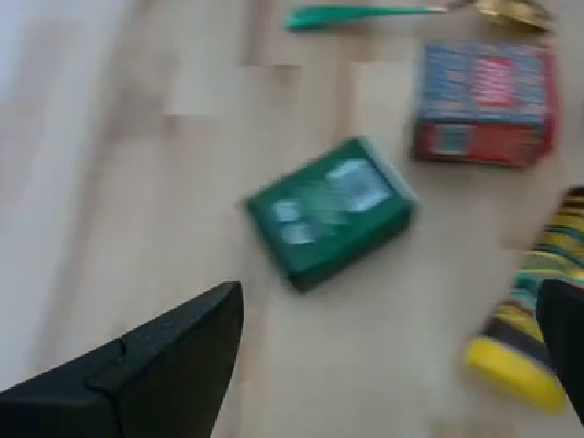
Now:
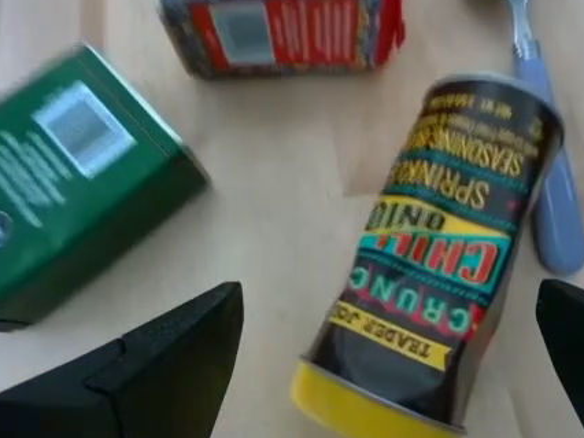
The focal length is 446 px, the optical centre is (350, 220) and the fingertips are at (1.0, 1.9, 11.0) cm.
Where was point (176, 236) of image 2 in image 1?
[386, 257]
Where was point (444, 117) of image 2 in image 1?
[581, 210]
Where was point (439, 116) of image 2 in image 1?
[578, 209]
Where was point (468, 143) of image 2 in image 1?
out of view
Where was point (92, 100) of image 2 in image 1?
[366, 169]
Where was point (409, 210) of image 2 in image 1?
[552, 261]
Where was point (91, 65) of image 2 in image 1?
[365, 148]
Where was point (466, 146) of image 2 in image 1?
out of view
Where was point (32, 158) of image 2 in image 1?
[330, 197]
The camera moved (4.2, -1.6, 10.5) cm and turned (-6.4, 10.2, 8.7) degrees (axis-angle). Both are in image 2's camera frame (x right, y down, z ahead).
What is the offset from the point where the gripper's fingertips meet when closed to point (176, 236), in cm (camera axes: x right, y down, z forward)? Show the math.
In image 1: (386, 257)
Lens distortion: small
Corrected for the turn = (386, 257) rotated by (6.4, -10.2, -8.7) degrees = (308, 207)
Disparity in x = 308 - 176 = 132 px
Pixels from centre = 308 - 350 = -42 px
Depth = (focal length · move right - pixels from centre · move ahead) / disparity = (446 · 4.2 - (-42) · 10.5) / 132 = (1873.2 - (-441)) / 132 = 2314.2 / 132 = 17.5 cm
Right of the camera = (x - centre x) · depth / focal length = (176 - 350) · 17.5 / 446 = -6.8 cm
Down from the camera = (y - centre y) · depth / focal length = (236 - 220) · 17.5 / 446 = 0.6 cm
From the fingertips = (right, down, depth) - fingertips = (-6.8, 0.6, 17.5) - (1.0, 1.9, 11.0) = (-7.8, -1.3, 6.5) cm
Would closing now pinch that exact spot? no
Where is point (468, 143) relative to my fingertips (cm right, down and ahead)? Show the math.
In image 1: out of view, so can't triangulate
Depth by eye ≈ 12.9 cm
Right of the camera = (x - centre x) · depth / focal length = (468 - 350) · 12.9 / 446 = 3.4 cm
Down from the camera = (y - centre y) · depth / focal length = (143 - 220) · 12.9 / 446 = -2.2 cm
From the fingertips = (right, down, depth) - fingertips = (3.4, -2.2, 12.9) - (1.0, 1.9, 11.0) = (2.4, -4.1, 1.9) cm
Would closing now pinch that exact spot? no
